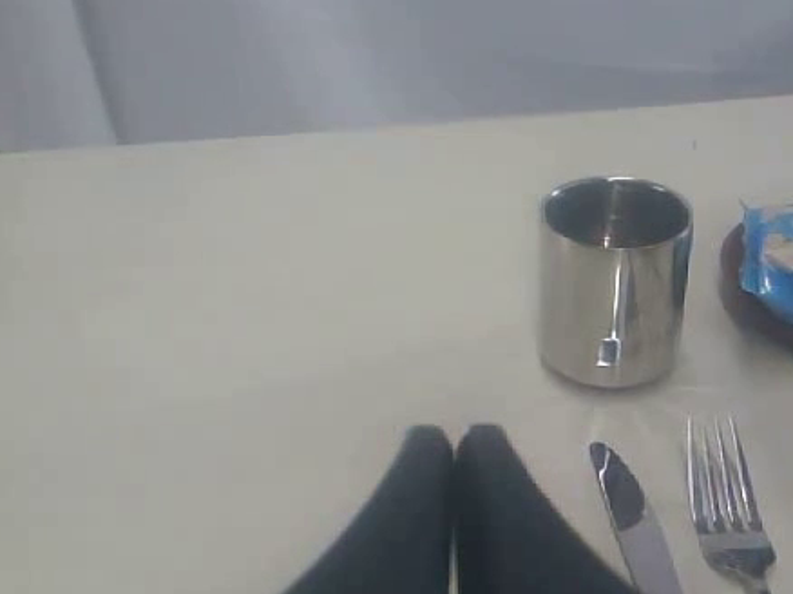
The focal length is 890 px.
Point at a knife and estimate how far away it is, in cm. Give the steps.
Location: (638, 526)
Opposite edges: (616, 541), (658, 525)
Size in pixels = √((658 - 616)² + (541 - 525)²) = 45 px
Physical size ≈ 1.8 cm
Depth = focal length · physical size / size in pixels = 890 · 1.8 / 45 = 35.6 cm
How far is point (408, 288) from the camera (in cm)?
50.3
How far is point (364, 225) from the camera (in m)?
0.57
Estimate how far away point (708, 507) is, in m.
0.35
